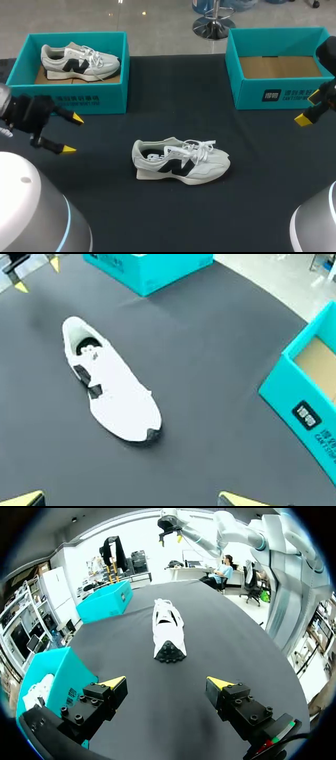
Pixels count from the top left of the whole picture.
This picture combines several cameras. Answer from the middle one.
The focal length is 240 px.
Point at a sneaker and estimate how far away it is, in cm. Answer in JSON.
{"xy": [109, 385], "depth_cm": 44.4}
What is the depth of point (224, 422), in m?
0.452
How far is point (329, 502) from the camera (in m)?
0.347
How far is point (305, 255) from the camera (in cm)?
185.5
